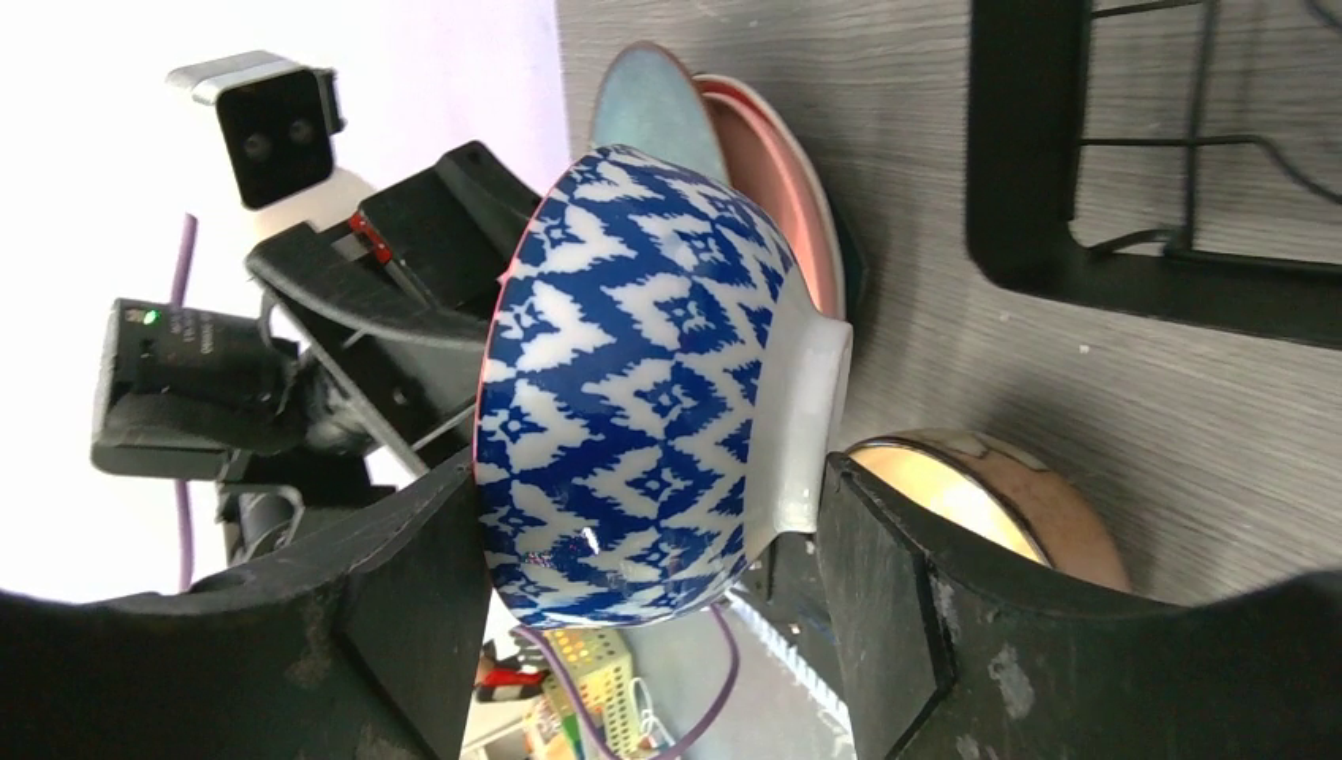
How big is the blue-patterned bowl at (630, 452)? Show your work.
Real span ≈ 9.2 cm
Opposite edges: (602, 624), (712, 181)
Span in pixels = sqrt((712 - 602)^2 + (624 - 181)^2) = 456 px
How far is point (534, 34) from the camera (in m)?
0.64
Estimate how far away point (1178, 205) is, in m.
0.21
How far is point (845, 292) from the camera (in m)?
0.32
